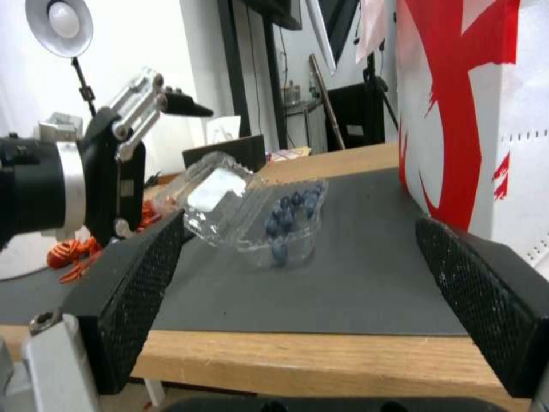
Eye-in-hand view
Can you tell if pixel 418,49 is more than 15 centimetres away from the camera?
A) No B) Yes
B
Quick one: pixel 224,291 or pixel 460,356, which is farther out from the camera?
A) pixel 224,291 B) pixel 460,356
A
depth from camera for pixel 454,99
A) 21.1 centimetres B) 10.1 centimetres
A
